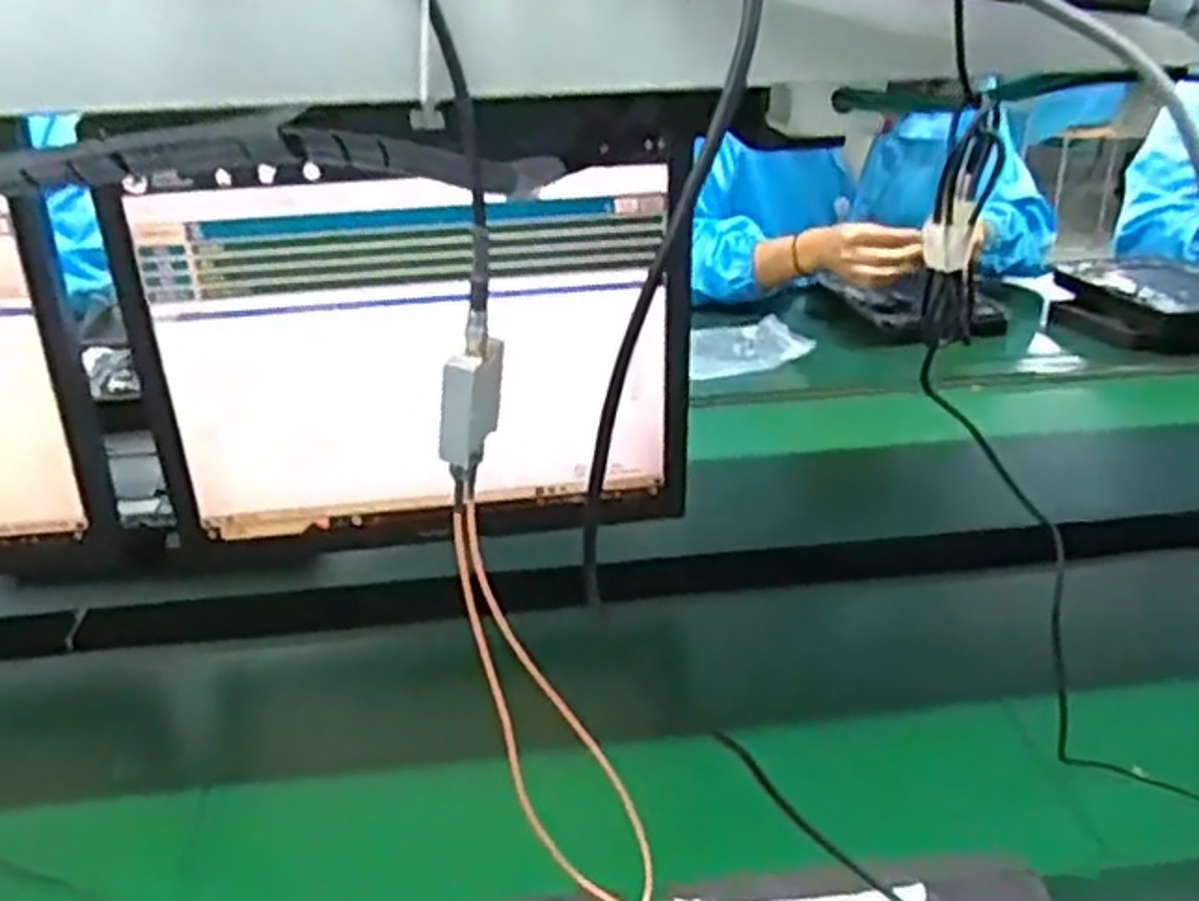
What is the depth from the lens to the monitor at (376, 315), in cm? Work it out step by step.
Edge pixels: (159, 360), (667, 334)
Actual size parallel to the image plane: about 35.5 cm
Size in pixels = sqrt((667 - 159)^2 + (360 - 334)^2) = 509 px
Focal length: about 1070 px
Distance from the camera = focal length * actual size / size in pixels = 1070 * 35.5 / 509 = 74.6 cm
